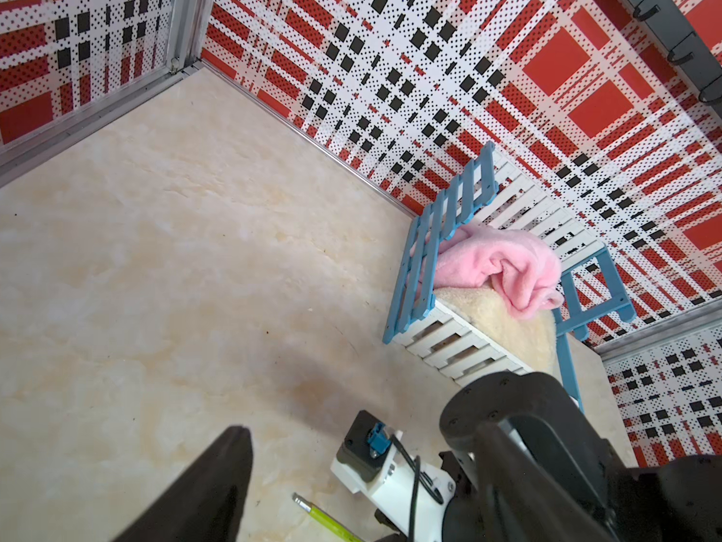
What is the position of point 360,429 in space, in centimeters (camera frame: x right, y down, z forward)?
(-0.1, 11.0, 24.4)

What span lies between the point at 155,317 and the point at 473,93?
0.58 meters

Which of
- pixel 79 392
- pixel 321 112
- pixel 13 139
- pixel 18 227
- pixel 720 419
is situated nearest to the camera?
pixel 79 392

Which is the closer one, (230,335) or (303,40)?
(230,335)

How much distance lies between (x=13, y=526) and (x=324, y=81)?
63.6 centimetres

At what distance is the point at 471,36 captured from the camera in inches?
19.81

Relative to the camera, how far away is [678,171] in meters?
0.59

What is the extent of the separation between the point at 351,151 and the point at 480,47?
0.29 metres

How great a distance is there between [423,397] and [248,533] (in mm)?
266

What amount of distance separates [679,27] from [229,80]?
70.7 cm

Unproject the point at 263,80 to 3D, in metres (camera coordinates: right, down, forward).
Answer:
(-0.186, -0.343, 0.608)

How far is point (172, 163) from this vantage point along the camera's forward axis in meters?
0.43

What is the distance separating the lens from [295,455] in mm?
335

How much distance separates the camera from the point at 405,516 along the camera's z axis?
0.758 feet

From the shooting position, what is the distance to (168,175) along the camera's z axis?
0.41m

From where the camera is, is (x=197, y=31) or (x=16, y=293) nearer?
(x=16, y=293)

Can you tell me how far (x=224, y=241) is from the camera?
0.41 meters

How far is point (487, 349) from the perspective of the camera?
0.45m

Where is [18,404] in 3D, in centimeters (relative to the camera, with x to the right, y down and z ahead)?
(-25.7, 9.4, 24.3)

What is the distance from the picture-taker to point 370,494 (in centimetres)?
23.2

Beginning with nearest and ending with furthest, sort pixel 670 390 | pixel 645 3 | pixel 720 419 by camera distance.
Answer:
pixel 645 3 < pixel 720 419 < pixel 670 390

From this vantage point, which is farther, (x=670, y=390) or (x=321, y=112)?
(x=670, y=390)

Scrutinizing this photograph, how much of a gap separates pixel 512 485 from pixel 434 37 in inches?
23.57
